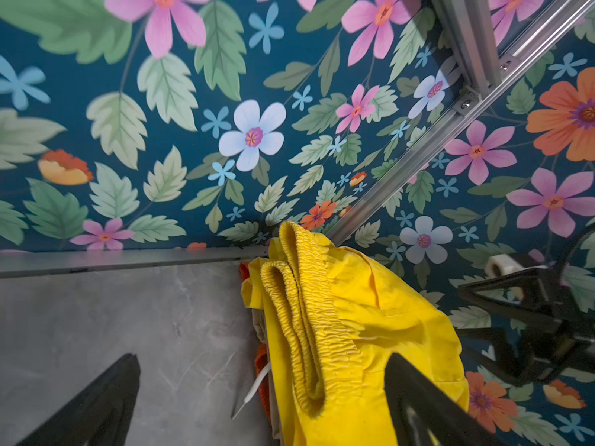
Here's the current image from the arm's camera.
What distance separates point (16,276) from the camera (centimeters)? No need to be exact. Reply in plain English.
Roughly 20 cm from the viewpoint.
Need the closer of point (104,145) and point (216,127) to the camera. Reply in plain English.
Should be point (104,145).
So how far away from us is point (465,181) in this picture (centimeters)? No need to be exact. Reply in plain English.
Approximately 49 cm.
